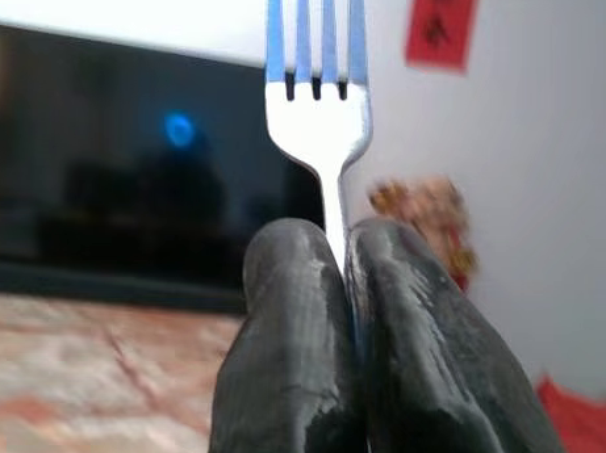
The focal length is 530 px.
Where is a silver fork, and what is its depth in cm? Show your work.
Position in the image: (325, 134)
Opposite edges: (267, 111), (368, 105)
Size in pixels = sqrt((368 - 267)^2 + (111 - 105)^2) = 101 px
Physical size: about 2.3 cm
Depth = focal length * physical size / size in pixels = 530 * 2.3 / 101 = 12.1 cm
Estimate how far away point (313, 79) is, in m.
0.121
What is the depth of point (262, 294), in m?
0.076
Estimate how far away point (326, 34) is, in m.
0.126
